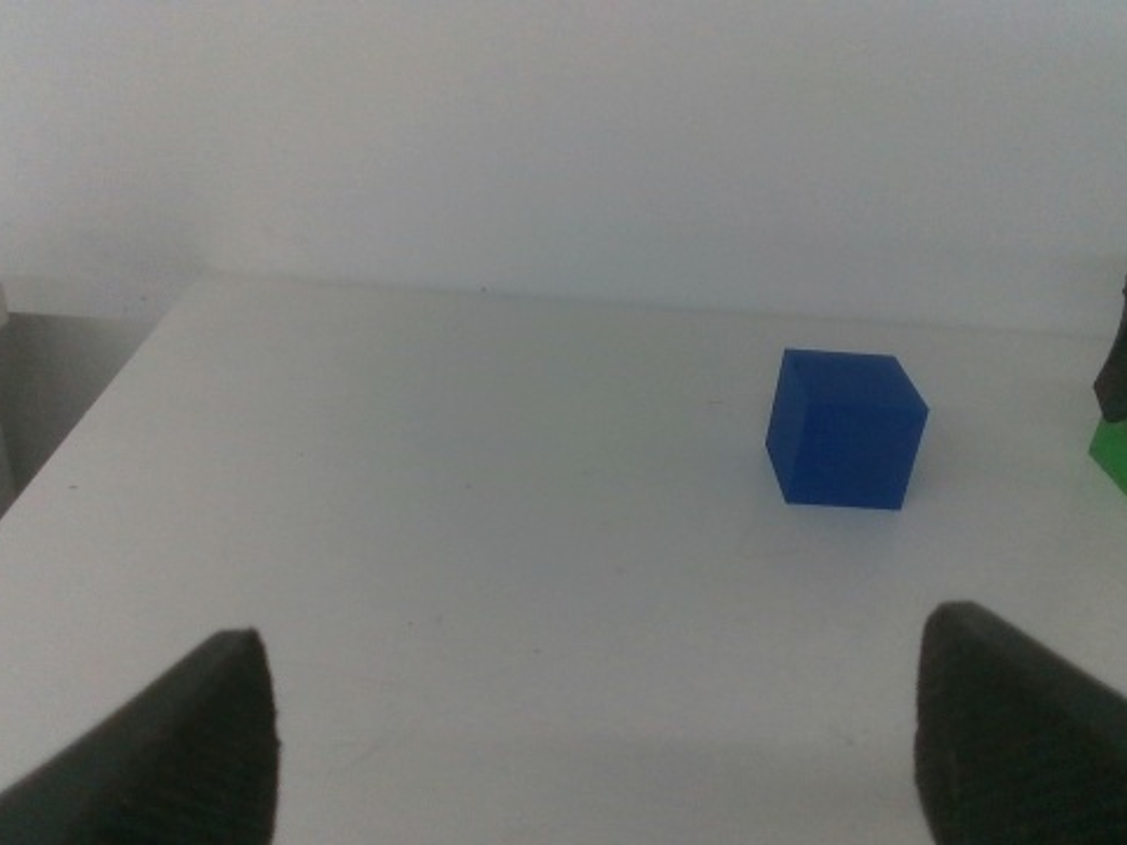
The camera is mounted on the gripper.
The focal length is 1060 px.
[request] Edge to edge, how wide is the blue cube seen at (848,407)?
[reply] 6.4 cm wide.
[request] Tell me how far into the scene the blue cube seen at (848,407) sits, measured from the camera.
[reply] Approximately 43.6 cm.
